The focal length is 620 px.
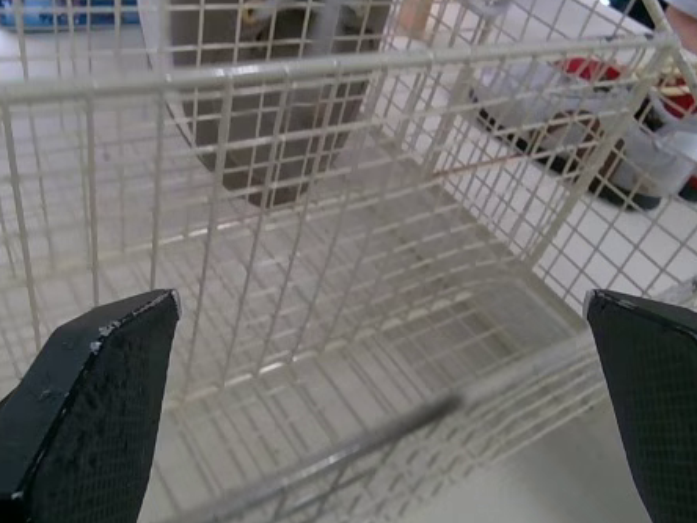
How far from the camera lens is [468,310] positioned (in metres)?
0.294

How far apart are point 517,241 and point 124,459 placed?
0.941 feet

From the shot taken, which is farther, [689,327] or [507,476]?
[507,476]

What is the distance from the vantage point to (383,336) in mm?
268

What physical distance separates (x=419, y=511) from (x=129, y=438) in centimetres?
15.4

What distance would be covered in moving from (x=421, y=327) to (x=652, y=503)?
0.195m

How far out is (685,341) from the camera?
76 mm

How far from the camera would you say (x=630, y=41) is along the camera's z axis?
7.83 inches

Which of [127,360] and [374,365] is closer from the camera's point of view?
[127,360]

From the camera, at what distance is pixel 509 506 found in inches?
8.55

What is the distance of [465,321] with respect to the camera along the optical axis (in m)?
0.288

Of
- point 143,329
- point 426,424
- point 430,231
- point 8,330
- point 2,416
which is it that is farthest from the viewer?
point 430,231

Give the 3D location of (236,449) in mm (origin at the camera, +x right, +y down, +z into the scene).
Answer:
(-38, 64, 208)

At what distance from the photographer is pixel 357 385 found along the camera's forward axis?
245mm

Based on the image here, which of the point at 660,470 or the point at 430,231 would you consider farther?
the point at 430,231

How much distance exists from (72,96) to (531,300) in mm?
252

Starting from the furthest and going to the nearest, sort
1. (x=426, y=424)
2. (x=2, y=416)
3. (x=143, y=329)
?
(x=426, y=424) → (x=143, y=329) → (x=2, y=416)

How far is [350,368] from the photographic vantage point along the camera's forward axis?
0.821 feet

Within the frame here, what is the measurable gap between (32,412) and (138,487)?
0.028m

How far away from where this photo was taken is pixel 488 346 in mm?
280

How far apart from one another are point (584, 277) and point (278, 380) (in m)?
0.179

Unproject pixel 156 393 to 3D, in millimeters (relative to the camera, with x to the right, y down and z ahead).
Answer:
(-28, 19, 90)

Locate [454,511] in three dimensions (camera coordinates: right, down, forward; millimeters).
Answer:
(36, 85, 211)
